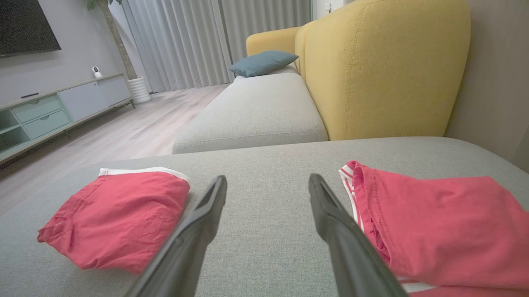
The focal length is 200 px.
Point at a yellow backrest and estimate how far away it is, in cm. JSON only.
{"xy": [381, 67], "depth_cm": 48.1}
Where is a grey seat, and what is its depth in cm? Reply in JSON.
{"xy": [267, 260], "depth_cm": 23.9}
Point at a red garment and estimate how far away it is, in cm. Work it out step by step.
Location: (109, 228)
Edges: (79, 266), (152, 168)
Apparent span = √((152 − 79)² + (266 − 168)²) = 122 px
Physical span ≈ 15.6 cm
Depth = focal length × physical span ÷ apparent span = 200 × 15.6 ÷ 122 = 25.6 cm
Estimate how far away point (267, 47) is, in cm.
261.5
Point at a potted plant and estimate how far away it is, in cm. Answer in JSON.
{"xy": [137, 81], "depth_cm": 302.2}
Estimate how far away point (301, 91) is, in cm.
100.9
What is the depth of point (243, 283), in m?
0.223
